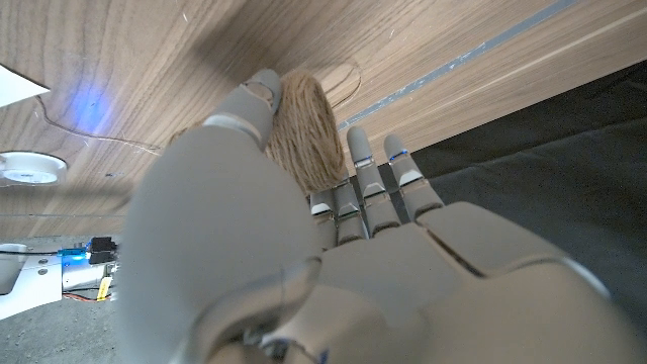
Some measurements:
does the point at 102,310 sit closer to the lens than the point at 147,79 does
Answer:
no
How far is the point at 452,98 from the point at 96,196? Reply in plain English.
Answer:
The 3D distance between the point at 452,98 and the point at 96,196 comes to 66.6 cm.
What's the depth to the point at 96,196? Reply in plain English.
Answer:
From where the picture was taken, the point at 96,196 is about 43.7 cm away.
